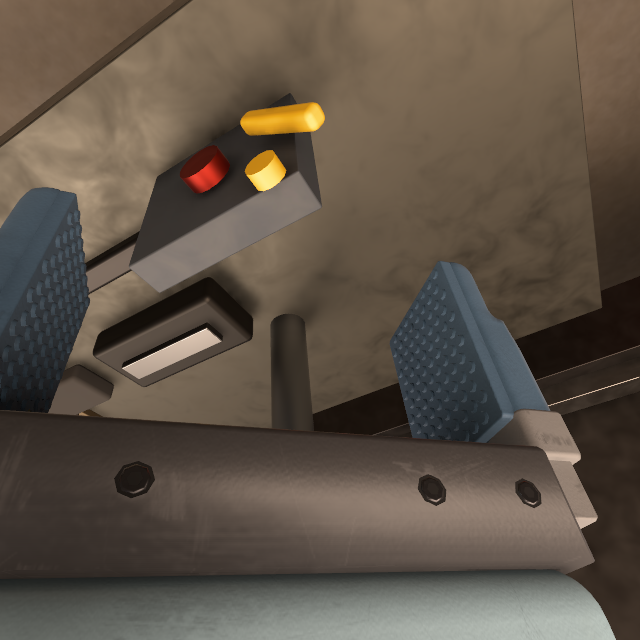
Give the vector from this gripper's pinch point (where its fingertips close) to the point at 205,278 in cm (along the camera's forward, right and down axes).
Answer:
(48.7, -14.2, -4.6)

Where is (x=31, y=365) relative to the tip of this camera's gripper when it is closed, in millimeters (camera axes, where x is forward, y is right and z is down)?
(-42, -41, 20)

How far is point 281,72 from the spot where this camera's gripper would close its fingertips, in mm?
390

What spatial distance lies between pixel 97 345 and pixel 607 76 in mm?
1531

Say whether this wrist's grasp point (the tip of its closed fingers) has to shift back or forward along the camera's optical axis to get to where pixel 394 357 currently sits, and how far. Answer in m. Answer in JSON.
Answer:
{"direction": "forward", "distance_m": 0.019}

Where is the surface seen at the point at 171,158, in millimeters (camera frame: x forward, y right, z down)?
(495, -165, -180)

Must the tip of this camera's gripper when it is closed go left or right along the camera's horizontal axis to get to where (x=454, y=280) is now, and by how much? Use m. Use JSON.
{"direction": "right", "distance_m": 0.054}

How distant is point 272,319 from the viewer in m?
0.700

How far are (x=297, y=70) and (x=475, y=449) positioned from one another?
1.495ft

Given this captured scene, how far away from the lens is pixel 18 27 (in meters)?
1.096

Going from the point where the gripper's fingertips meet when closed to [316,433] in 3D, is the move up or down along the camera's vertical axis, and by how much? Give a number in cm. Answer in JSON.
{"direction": "down", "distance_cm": 2.9}

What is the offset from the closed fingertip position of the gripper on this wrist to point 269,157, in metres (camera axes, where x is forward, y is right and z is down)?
(0.208, -0.022, -0.112)

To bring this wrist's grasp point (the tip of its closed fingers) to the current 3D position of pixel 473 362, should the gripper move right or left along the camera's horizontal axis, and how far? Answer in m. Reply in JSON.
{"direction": "right", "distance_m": 0.053}

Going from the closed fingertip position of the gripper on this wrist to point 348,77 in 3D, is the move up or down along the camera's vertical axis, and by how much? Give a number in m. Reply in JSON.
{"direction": "up", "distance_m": 0.234}

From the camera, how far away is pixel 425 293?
134 millimetres

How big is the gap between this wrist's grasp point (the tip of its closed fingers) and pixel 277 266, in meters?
0.498

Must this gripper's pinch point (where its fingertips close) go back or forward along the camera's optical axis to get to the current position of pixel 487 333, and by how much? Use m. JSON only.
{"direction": "back", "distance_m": 0.020}

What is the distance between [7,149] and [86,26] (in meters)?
0.873

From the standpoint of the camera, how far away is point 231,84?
17.52 inches

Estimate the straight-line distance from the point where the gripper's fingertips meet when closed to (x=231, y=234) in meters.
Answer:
0.269
